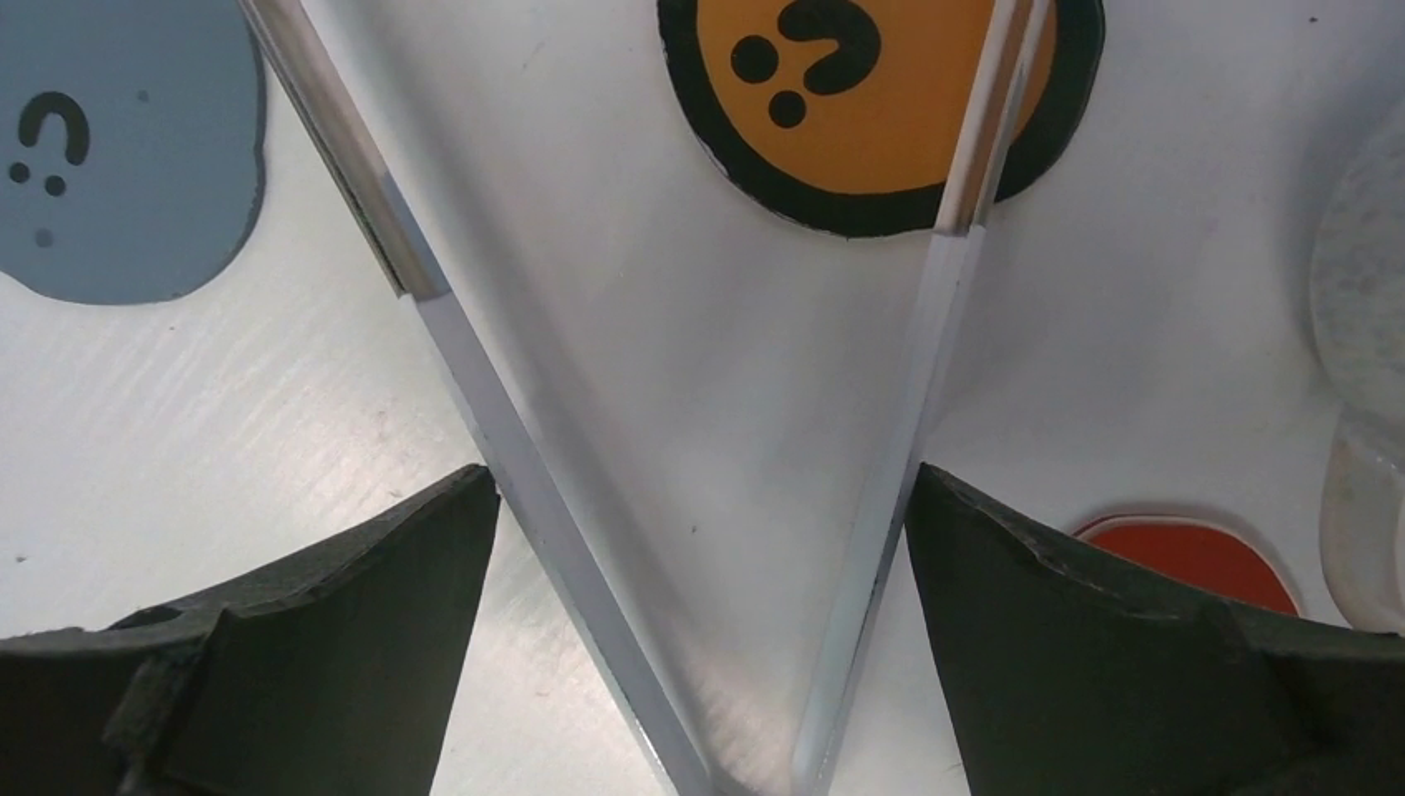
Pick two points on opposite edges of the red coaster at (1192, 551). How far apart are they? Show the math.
Actual size ~ 4.6 cm
Opposite edges: (1100, 519), (1285, 584)
Size in the image = sqrt((1285 - 1100)**2 + (584 - 519)**2) = 196 px
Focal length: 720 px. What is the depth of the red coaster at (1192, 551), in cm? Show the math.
Depth = focal length * actual size / size in the image = 720 * 4.6 / 196 = 16.9 cm
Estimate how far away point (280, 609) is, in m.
0.076
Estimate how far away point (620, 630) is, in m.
0.162
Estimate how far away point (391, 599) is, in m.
0.099
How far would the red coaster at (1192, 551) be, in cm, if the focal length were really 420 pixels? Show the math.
Depth = focal length * actual size / size in the image = 420 * 4.6 / 196 = 9.9 cm
